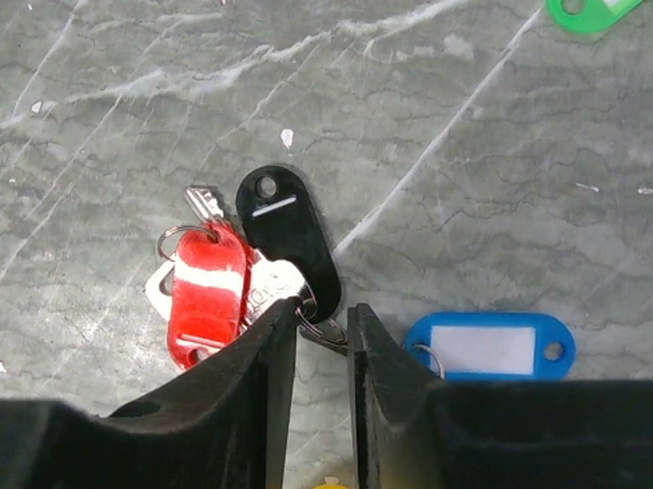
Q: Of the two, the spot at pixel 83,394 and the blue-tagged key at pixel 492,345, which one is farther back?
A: Looks like the spot at pixel 83,394.
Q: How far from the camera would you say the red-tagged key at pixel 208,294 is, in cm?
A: It's 15.8 cm away.
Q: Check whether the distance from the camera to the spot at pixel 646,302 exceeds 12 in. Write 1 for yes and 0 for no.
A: 0
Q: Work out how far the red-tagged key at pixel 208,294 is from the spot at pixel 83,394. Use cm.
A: Approximately 5.9 cm.
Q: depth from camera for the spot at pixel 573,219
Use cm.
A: I'd estimate 14.7 cm.
